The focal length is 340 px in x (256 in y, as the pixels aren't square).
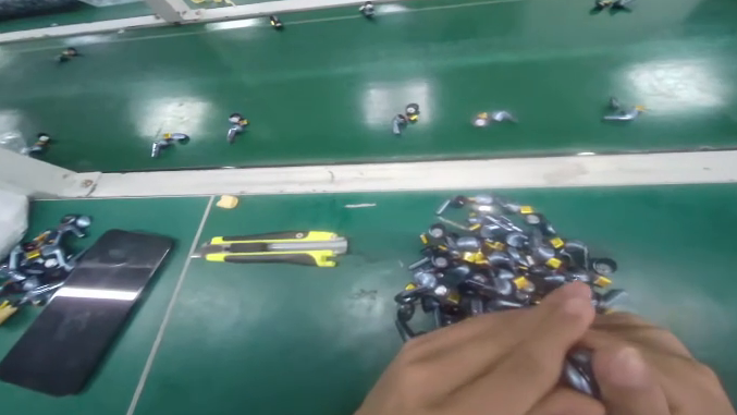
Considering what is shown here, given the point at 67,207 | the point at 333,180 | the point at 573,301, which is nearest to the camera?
the point at 573,301

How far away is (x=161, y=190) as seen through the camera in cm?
41.7

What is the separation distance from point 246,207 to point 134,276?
13.1cm

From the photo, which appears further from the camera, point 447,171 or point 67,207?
point 67,207

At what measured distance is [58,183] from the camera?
435 mm

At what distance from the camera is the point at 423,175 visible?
34.8 centimetres

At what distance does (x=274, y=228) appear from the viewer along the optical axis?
0.36 m

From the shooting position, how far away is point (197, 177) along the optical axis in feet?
1.34

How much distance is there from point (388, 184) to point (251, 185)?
0.16 metres

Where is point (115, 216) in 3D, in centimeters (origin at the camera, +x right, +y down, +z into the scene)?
(-28.7, 1.1, 41.3)

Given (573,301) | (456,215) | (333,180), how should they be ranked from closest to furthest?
(573,301) < (456,215) < (333,180)

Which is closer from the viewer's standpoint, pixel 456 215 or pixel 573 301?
pixel 573 301

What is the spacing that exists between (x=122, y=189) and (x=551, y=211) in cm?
47.8

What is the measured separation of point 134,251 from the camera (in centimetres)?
38.1

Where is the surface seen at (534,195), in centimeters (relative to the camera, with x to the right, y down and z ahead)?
(15.5, -1.5, 31.4)

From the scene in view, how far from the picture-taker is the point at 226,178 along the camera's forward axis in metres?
0.40

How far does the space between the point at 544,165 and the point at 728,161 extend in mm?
169

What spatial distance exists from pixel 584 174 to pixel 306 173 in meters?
0.28

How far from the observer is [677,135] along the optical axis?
1.47 metres

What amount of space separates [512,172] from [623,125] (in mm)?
1718

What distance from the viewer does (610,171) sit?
1.029 feet

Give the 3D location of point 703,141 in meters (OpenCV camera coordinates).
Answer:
(1.612, -0.407, 1.489)
